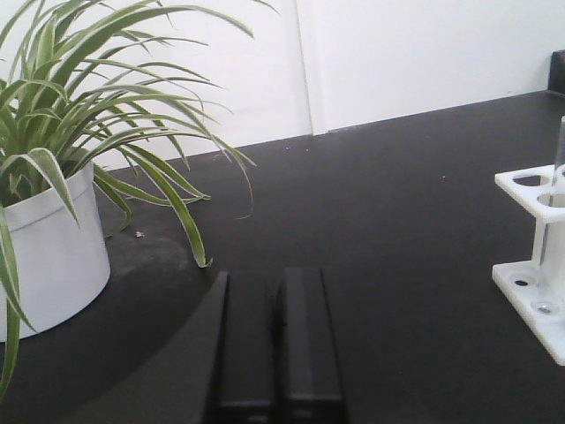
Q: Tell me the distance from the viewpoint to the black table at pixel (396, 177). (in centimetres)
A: 58.4 centimetres
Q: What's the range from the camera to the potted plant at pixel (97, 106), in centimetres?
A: 39.1 centimetres
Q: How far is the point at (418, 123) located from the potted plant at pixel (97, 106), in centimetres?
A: 55.8 centimetres
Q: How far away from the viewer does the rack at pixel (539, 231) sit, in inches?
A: 13.6 inches
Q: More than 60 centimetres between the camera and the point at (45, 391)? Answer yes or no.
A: No
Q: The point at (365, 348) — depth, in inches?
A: 3.4 inches
